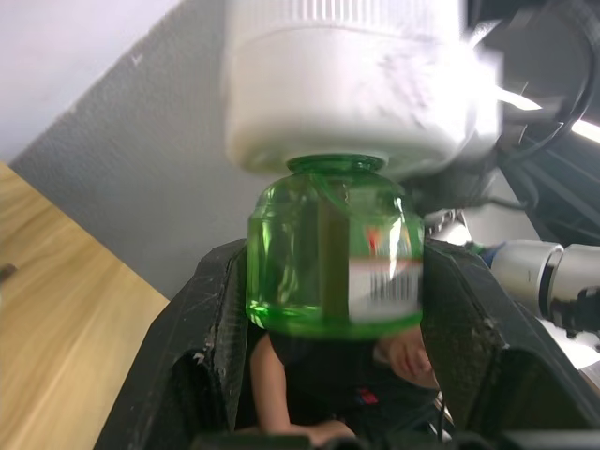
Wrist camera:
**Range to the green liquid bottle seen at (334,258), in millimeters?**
roughly 75 millimeters

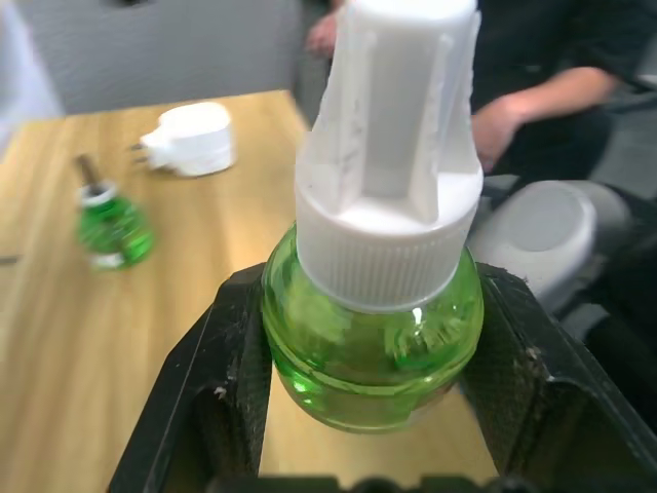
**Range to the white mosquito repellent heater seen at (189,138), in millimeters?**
roughly 333 millimeters

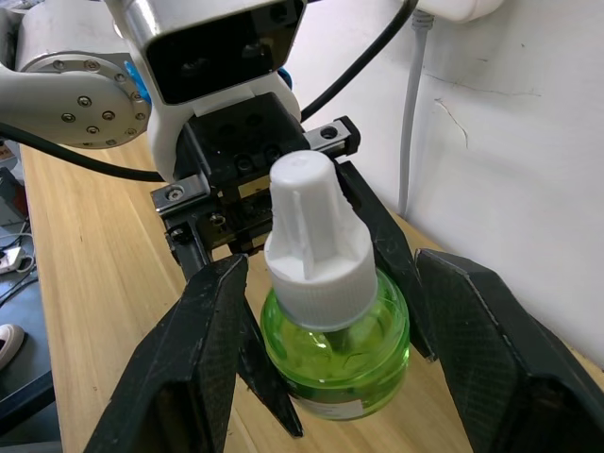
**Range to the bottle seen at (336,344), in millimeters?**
roughly 96 millimeters

